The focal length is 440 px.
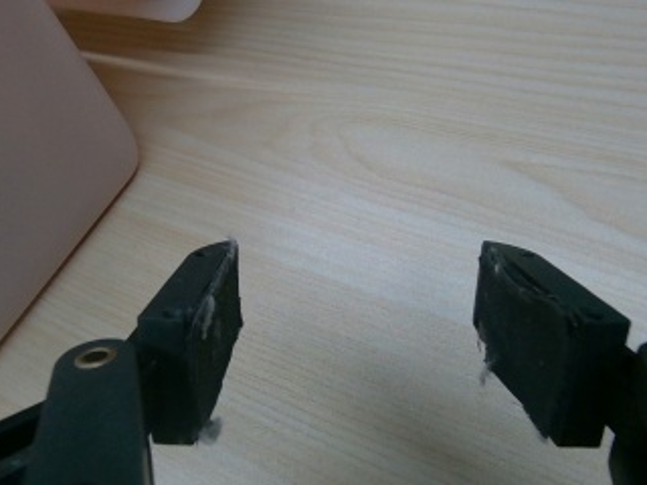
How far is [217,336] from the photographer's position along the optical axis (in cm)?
8.3

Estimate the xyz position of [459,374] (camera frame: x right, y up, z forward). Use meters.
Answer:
(0.041, -0.040, 0.134)

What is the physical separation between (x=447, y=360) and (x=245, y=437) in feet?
0.218

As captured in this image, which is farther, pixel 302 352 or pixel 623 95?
pixel 623 95

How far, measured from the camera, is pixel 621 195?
0.157 m

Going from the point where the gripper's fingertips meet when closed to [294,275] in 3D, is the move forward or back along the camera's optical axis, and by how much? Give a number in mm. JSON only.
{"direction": "forward", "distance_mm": 48}

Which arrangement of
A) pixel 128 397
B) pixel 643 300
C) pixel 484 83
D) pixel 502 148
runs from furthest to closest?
pixel 484 83 > pixel 502 148 > pixel 643 300 > pixel 128 397

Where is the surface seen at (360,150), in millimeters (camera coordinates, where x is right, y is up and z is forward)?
(16, 39, 186)

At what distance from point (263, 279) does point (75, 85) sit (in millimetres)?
98

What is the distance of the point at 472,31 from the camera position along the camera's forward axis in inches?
8.45

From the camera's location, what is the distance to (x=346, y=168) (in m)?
0.182

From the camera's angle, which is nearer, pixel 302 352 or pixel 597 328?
pixel 597 328

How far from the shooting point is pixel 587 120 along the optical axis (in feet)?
0.578

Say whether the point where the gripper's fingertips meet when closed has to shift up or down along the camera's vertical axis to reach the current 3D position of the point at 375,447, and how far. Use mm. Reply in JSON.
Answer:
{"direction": "down", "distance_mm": 53}

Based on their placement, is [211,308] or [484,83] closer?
[211,308]

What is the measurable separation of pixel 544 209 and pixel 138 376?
0.481 feet

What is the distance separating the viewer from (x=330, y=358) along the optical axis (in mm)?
142

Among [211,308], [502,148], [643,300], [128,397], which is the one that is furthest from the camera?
[502,148]

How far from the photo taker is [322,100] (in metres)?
0.206

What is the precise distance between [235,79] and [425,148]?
10.6 centimetres

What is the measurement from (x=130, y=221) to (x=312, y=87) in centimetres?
10.4

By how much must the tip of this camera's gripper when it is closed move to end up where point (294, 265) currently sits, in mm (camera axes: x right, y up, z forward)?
(-18, -2, 50)

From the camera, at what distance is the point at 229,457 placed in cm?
13.1

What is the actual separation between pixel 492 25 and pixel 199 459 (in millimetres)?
226

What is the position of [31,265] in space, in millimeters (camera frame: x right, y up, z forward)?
(-108, -9, 161)

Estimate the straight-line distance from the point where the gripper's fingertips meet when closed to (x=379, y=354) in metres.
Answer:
0.042

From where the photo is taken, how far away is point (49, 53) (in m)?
0.144
